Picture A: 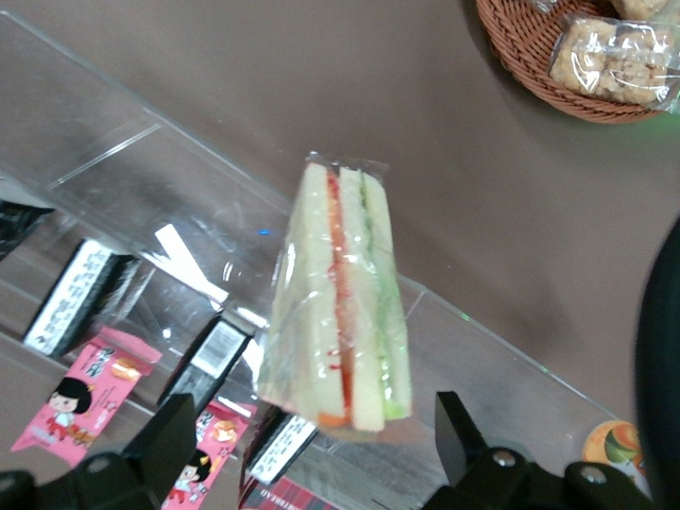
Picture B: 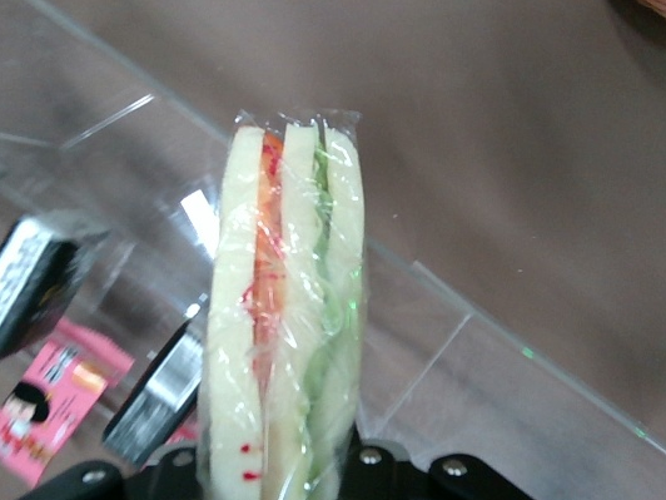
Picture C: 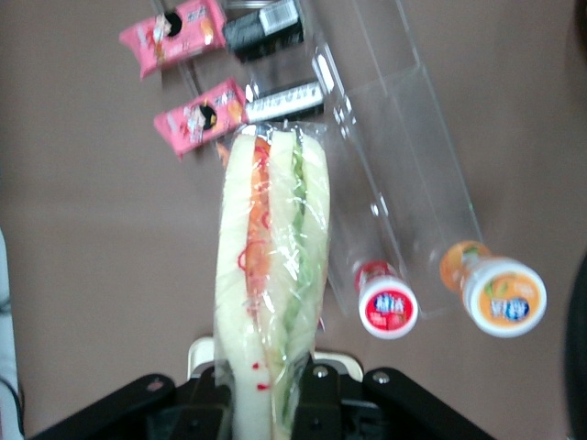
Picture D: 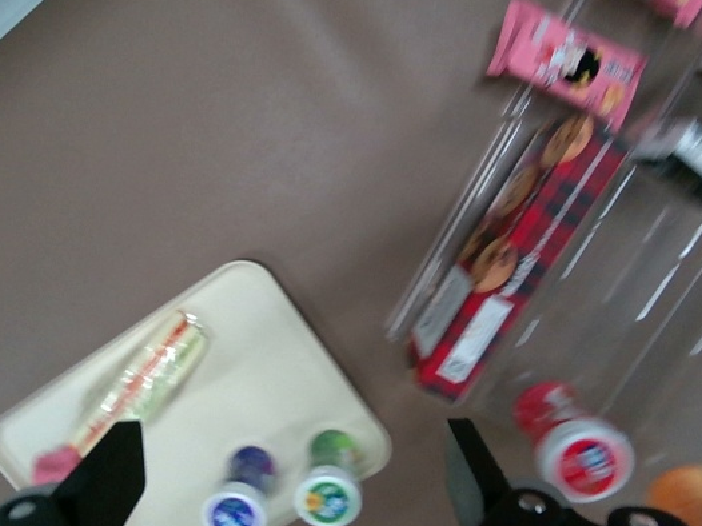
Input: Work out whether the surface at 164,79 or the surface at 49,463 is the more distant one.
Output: The surface at 49,463
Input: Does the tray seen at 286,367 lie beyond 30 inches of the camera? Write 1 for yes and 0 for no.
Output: 0
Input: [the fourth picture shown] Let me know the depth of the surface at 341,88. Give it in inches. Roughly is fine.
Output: 19 inches
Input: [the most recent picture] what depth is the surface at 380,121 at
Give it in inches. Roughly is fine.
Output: 19 inches
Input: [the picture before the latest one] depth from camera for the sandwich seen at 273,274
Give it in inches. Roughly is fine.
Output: 5 inches
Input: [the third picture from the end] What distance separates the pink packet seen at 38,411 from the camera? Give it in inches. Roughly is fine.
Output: 12 inches
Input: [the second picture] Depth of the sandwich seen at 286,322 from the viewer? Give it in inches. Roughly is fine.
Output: 4 inches
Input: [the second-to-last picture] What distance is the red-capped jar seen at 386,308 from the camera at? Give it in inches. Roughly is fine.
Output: 13 inches
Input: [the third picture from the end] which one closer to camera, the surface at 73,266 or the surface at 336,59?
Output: The surface at 73,266
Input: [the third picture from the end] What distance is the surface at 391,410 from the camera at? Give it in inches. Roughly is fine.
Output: 9 inches
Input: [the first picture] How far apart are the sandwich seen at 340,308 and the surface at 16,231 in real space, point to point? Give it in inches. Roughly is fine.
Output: 9 inches
